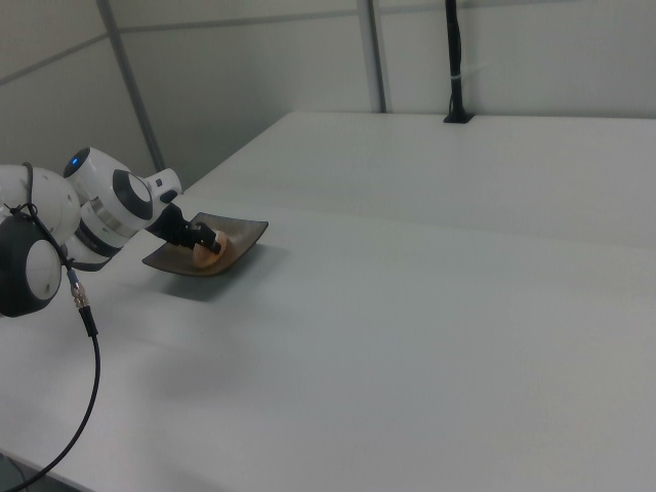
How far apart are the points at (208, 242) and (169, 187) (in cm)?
15.5
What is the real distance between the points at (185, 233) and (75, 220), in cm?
40.1
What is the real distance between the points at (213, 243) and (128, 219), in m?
0.280
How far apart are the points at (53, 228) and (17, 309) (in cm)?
17.0
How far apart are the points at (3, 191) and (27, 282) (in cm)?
14.0
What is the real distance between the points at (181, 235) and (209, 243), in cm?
5.8
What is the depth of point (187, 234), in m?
1.273
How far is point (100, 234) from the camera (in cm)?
106.2
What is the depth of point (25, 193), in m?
0.771
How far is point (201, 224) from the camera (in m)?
1.258
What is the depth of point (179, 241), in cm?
132.1
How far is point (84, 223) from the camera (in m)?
1.061
